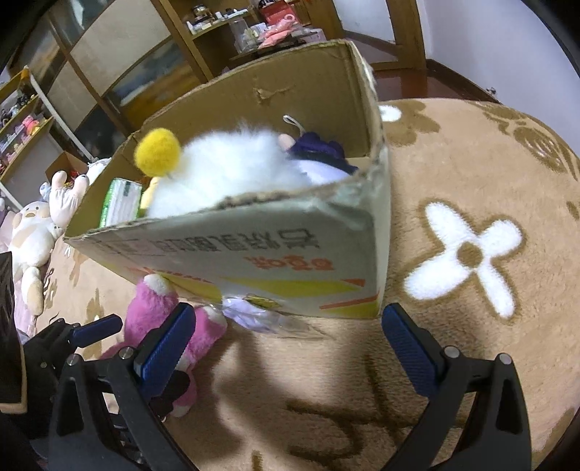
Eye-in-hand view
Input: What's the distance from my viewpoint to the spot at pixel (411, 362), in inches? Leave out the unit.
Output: 2.8
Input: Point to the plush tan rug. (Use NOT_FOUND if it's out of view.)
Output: (452, 188)
